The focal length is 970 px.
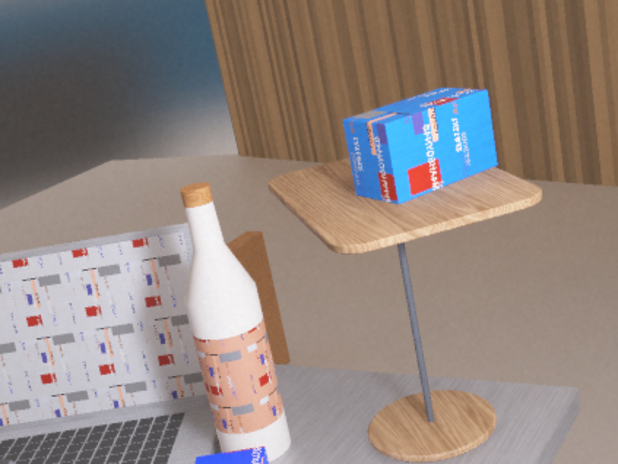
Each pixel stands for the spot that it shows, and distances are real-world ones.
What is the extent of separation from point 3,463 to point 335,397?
770mm

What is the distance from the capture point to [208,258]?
38.58 inches

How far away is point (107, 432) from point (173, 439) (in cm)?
9.7

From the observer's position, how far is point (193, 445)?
1.074 m

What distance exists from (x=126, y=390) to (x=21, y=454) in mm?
138

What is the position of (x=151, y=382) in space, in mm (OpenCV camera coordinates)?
(-190, 181, 1174)

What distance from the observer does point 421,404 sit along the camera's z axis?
1067 millimetres

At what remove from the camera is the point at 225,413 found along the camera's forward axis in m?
1.016

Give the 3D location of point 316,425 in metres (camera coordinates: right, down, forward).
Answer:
(0.008, 0.216, 1.088)

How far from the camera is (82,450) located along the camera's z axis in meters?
1.115

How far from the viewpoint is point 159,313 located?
1157 mm

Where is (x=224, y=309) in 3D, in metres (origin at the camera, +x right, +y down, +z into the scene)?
(-0.085, 0.078, 0.977)

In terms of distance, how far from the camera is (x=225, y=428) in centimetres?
102.5

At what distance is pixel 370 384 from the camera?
3.791 feet

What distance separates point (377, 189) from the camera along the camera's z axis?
903 millimetres
